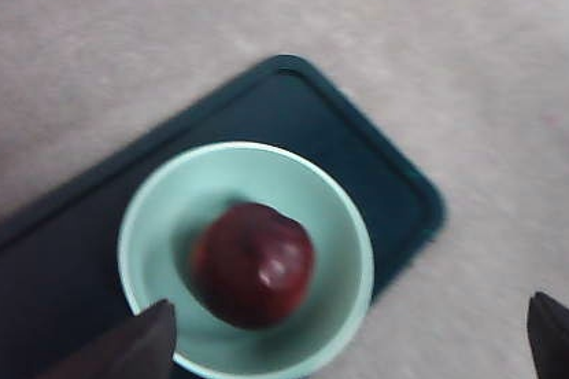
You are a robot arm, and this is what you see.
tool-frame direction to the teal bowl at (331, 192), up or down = down
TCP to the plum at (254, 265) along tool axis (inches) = 6.4
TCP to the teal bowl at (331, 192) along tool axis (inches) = 8.2
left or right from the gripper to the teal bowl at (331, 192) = left
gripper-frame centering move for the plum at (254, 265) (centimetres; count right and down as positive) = (-5.0, 8.2)
